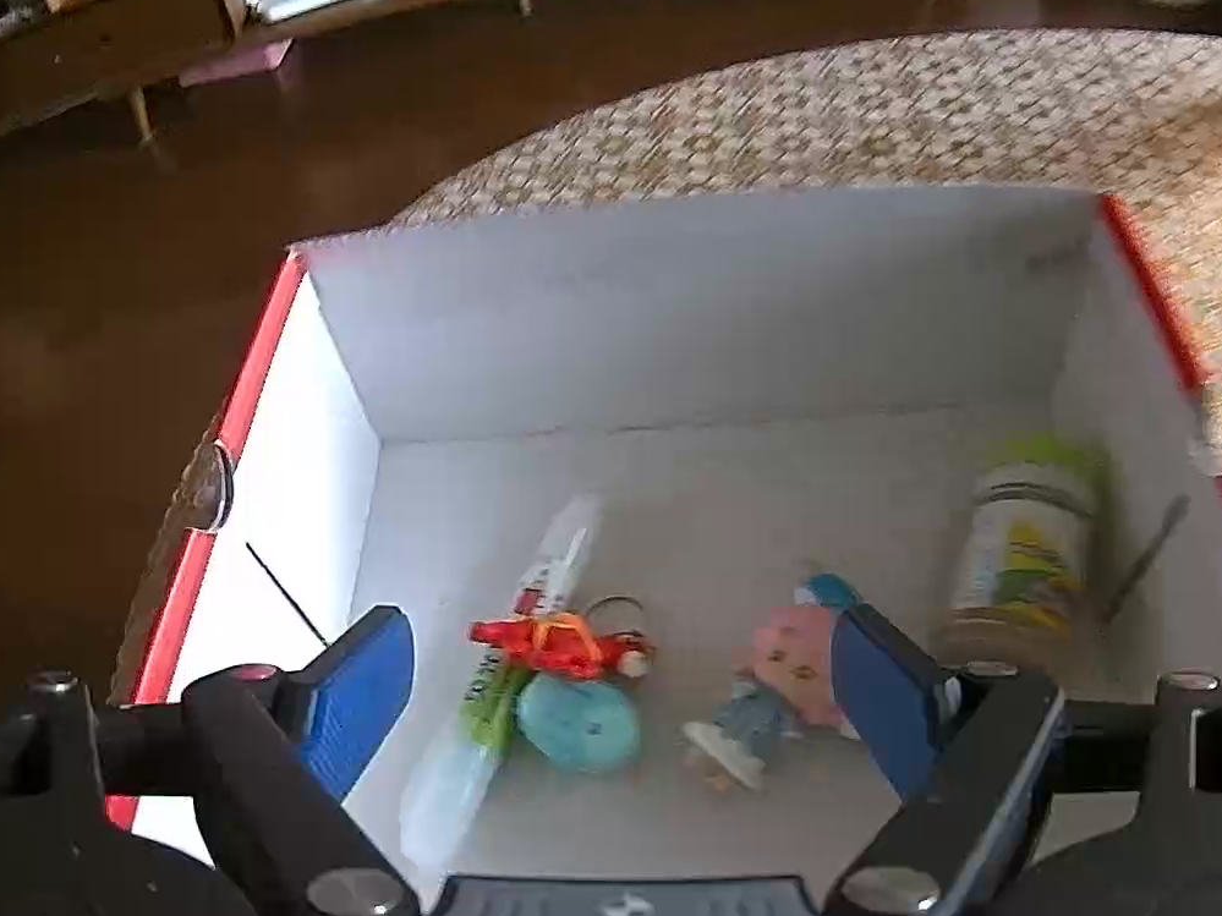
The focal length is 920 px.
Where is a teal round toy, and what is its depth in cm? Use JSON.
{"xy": [575, 723], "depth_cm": 26.4}
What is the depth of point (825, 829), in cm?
25.0
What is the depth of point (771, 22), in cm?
156.4
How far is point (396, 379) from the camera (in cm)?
34.3
